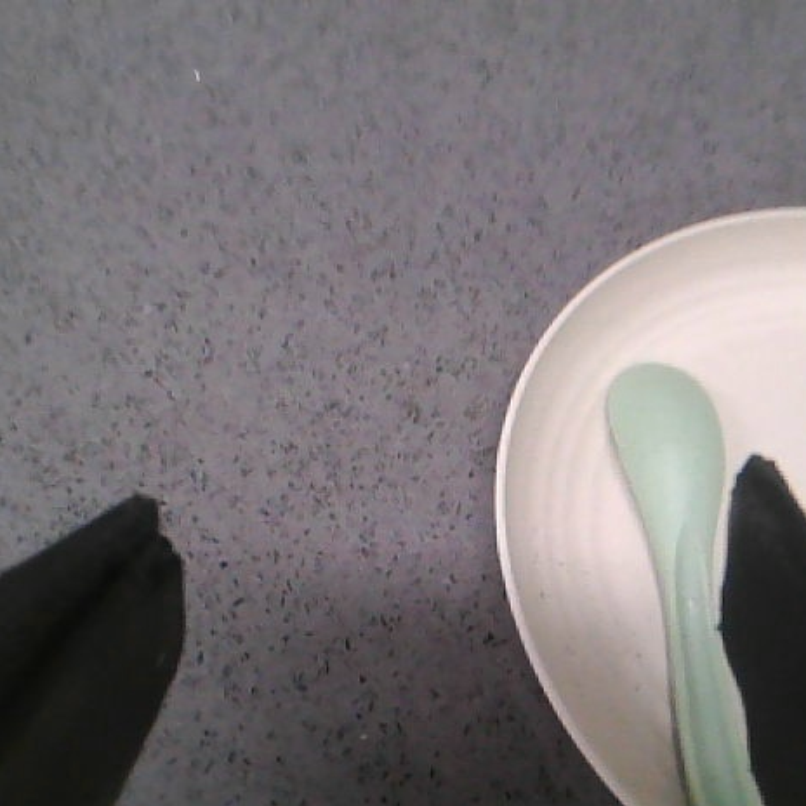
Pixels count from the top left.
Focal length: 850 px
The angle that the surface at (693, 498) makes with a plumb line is 80 deg.
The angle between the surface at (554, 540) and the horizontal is 34 deg.
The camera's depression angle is 61 deg.
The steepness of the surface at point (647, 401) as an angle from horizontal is 17 deg.
